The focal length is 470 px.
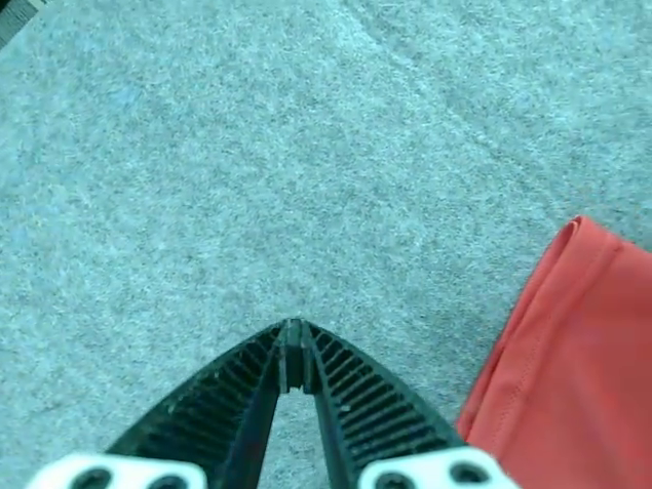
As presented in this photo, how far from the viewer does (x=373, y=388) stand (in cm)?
9.7

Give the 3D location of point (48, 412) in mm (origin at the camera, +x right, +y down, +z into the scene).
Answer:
(-133, 81, 222)

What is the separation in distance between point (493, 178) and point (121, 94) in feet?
0.587

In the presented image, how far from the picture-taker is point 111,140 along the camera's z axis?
8.84 inches

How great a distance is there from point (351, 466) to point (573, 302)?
0.154 meters

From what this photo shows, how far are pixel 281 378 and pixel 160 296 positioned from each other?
0.395ft

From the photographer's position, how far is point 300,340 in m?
0.122

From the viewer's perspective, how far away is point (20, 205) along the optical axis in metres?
0.228

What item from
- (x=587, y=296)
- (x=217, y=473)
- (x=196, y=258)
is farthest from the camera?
(x=196, y=258)

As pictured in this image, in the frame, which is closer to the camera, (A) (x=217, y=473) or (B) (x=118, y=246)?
(A) (x=217, y=473)

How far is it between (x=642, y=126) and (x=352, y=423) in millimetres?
190

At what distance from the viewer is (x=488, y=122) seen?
0.207 meters

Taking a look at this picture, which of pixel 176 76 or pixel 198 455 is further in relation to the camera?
pixel 176 76

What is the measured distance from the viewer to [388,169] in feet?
0.689

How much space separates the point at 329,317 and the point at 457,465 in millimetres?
135

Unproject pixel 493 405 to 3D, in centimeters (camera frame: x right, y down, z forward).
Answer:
(7.0, 6.7, 19.8)

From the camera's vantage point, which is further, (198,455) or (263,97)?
(263,97)

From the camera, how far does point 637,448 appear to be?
0.633 feet

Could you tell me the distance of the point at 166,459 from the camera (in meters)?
0.079

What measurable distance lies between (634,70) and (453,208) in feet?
0.316

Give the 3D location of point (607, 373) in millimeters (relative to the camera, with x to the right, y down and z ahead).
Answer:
(115, 53, 195)

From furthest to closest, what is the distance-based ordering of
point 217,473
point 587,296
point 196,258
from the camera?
1. point 196,258
2. point 587,296
3. point 217,473

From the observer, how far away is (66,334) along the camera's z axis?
8.76 inches
